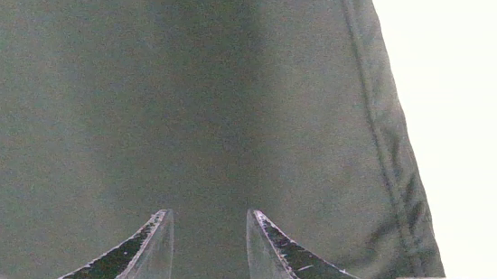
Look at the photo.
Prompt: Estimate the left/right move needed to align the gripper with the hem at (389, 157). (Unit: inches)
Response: 4.2 inches right or so.

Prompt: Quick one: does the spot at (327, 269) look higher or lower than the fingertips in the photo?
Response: In the photo, the spot at (327, 269) appears lower than the fingertips.

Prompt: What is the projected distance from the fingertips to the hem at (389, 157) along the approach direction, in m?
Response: About 0.059 meters along the axis.

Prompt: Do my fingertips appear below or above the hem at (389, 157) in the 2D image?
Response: In the 2D image, the fingertips are below the hem at (389, 157).

